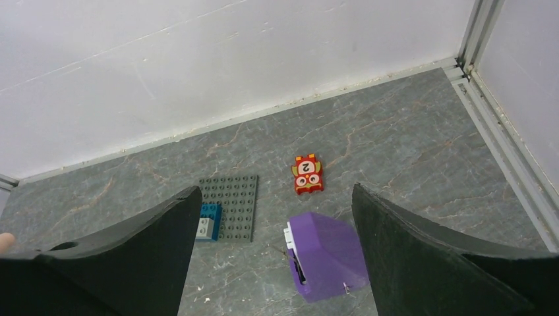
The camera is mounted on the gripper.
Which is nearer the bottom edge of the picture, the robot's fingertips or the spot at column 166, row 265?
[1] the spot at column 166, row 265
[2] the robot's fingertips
[1] the spot at column 166, row 265
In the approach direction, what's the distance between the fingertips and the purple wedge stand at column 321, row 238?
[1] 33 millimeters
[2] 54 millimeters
[1] 33 millimeters
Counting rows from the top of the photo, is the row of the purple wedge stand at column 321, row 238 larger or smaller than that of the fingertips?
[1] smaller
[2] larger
[2] larger
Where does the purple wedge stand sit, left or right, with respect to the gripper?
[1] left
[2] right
[2] right
